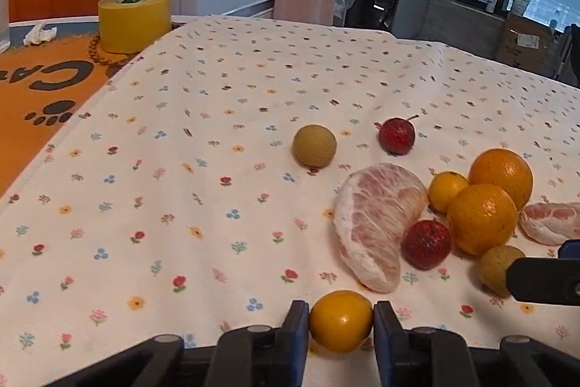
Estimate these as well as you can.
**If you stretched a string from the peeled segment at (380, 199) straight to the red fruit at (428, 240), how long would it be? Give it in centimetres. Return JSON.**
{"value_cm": 3.5}

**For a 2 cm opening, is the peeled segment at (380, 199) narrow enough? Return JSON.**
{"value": false}

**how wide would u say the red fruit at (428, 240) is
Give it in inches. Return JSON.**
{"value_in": 1.0}

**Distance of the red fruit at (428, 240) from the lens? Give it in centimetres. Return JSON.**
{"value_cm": 20.9}

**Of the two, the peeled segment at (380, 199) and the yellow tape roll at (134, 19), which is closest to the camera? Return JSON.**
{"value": "peeled segment"}

